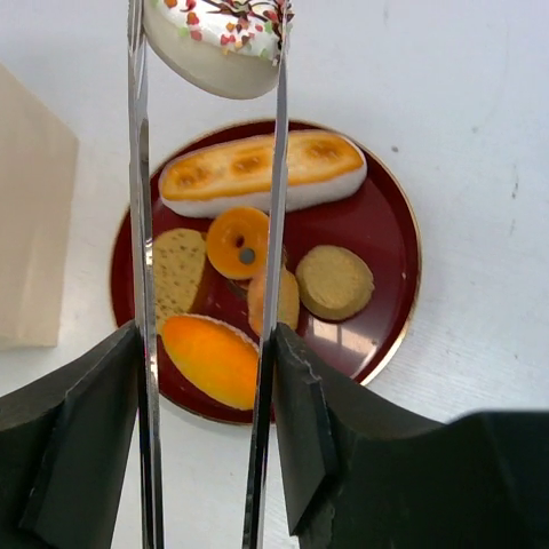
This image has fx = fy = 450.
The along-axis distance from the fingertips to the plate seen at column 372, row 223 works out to 229 millimeters.
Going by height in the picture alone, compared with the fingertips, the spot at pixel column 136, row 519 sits lower.
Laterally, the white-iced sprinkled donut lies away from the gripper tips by 4 millimeters right.
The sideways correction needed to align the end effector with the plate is 142 millimeters right.
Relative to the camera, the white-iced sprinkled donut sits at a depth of 161 millimeters.
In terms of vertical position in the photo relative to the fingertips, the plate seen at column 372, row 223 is further up.
